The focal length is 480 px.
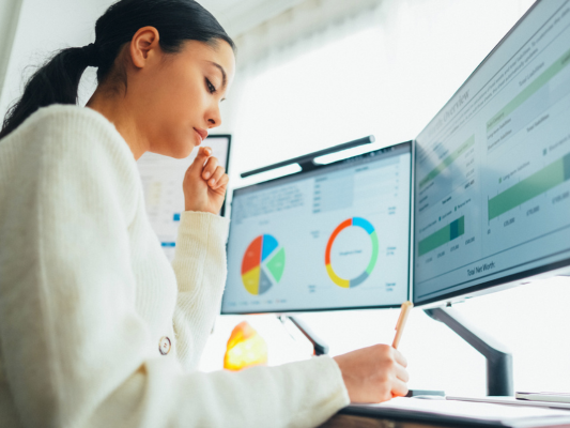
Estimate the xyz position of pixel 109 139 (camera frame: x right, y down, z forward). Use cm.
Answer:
(-21, -9, 58)

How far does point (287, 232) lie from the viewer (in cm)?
139

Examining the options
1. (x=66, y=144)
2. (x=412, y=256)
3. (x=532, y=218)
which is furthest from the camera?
(x=412, y=256)

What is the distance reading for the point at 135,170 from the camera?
0.61 meters

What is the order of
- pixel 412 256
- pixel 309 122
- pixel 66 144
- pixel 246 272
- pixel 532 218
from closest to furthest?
pixel 66 144, pixel 532 218, pixel 412 256, pixel 246 272, pixel 309 122

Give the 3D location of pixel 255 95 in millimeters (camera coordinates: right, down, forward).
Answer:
(-142, -559, 2288)

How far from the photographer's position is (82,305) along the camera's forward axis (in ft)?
1.50

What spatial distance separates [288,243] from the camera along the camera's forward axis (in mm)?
1381

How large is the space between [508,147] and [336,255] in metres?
0.59

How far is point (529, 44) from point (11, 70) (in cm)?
213

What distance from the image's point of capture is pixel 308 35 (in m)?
2.13

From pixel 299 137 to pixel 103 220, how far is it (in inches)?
61.1

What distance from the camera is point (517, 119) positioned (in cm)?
74

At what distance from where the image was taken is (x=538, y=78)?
0.69 m

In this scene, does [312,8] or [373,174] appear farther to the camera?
[312,8]

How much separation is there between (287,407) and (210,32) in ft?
2.39

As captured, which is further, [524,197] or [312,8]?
[312,8]

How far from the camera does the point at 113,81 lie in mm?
923

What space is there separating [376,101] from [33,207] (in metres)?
1.45

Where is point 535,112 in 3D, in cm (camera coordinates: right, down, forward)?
(36, -14, 69)

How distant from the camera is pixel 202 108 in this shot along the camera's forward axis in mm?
932

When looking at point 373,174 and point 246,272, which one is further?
point 246,272

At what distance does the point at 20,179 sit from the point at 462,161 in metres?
0.72
